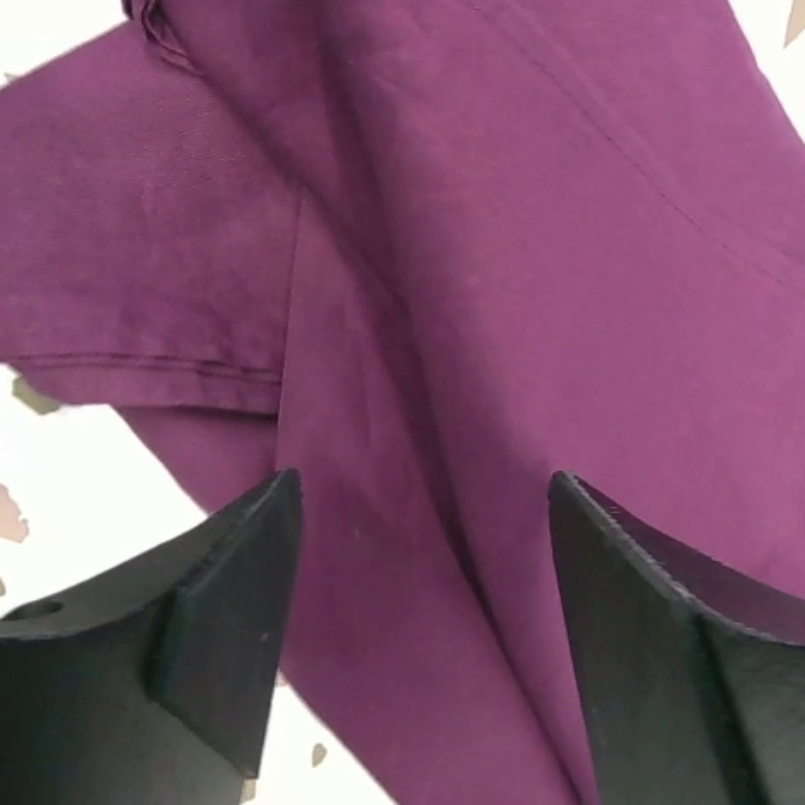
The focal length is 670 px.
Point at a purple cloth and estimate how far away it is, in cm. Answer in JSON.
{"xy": [428, 249], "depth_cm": 16.2}
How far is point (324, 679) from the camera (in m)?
0.172
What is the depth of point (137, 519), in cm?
22.0
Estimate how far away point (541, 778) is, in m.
0.180
